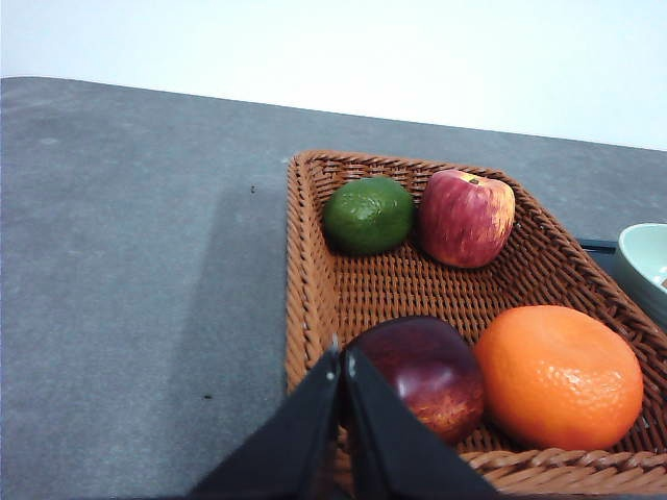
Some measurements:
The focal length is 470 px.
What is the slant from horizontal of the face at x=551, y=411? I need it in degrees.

64°.

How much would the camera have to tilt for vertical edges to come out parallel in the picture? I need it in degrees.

32°.

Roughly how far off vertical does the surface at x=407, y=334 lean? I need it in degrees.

85°.

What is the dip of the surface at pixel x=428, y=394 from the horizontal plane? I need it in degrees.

37°.

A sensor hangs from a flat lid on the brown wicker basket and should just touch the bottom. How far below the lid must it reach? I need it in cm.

5 centimetres.

